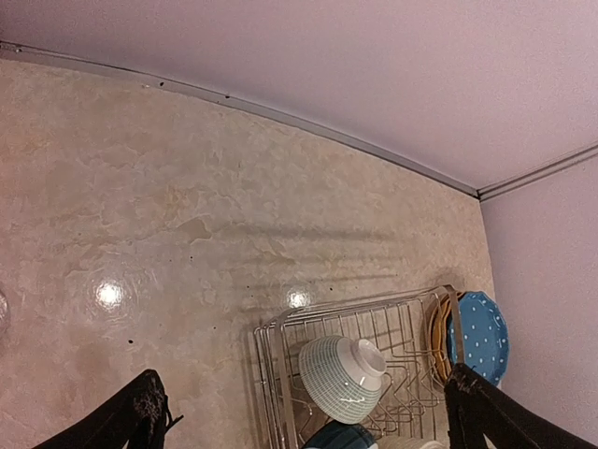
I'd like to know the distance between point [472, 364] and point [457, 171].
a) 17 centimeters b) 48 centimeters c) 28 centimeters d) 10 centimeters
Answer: b
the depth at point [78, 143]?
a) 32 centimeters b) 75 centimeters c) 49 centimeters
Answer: a
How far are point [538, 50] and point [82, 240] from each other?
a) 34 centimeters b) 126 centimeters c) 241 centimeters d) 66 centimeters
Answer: d
